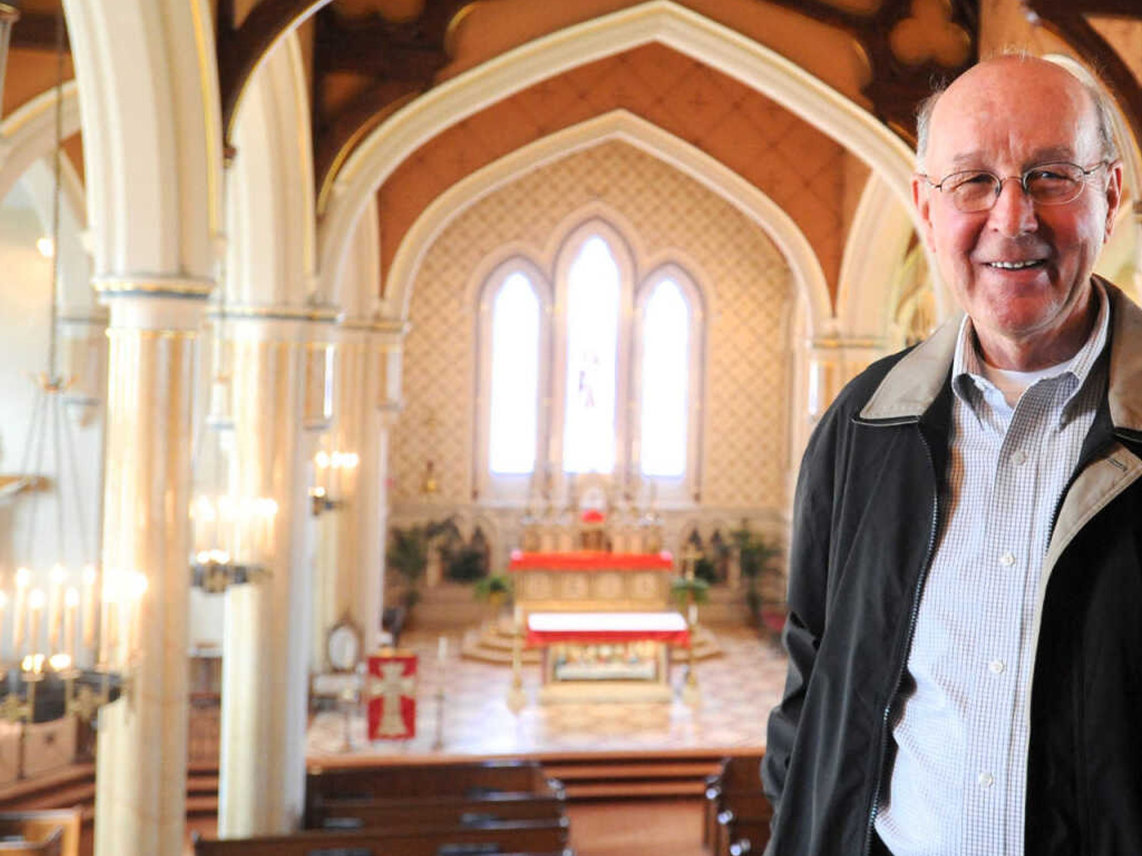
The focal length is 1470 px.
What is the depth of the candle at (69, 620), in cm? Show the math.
Opposite edges: (75, 586), (68, 665)
Physical size ≈ 30.3 cm
Apparent size = √((75 − 68)² + (665 − 586)²) = 79 px
Distance = focal length × physical size ÷ apparent size = 1470 × 30.3 ÷ 79 = 563.8 cm
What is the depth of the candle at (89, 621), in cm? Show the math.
Opposite edges: (90, 565), (88, 666)
Physical size ≈ 40.3 cm
Apparent size = √((90 − 88)² + (666 − 565)²) = 101 px
Distance = focal length × physical size ÷ apparent size = 1470 × 40.3 ÷ 101 = 586.5 cm
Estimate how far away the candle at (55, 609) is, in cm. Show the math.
Opposite edges: (57, 563), (54, 654)
Physical size ≈ 35.1 cm
Apparent size = √((57 − 54)² + (654 − 563)²) = 91 px
Distance = focal length × physical size ÷ apparent size = 1470 × 35.1 ÷ 91 = 567.0 cm
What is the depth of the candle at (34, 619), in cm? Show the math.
Opposite edges: (34, 585), (32, 653)
Physical size ≈ 25.4 cm
Apparent size = √((34 − 32)² + (653 − 585)²) = 68 px
Distance = focal length × physical size ÷ apparent size = 1470 × 25.4 ÷ 68 = 549.1 cm
